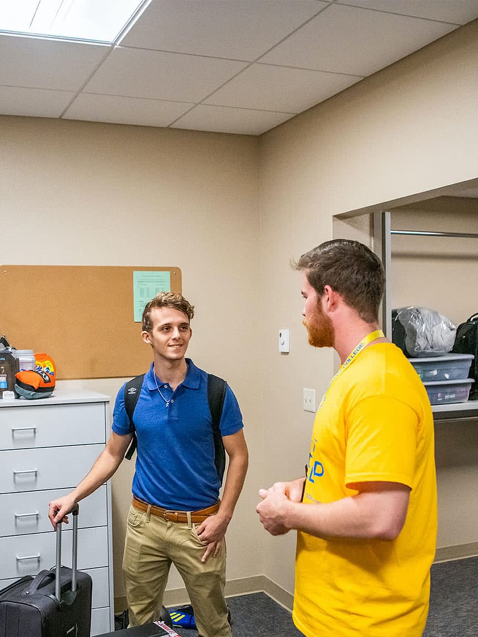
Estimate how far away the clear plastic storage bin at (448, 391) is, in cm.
339.3
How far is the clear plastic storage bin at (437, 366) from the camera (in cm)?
337.1
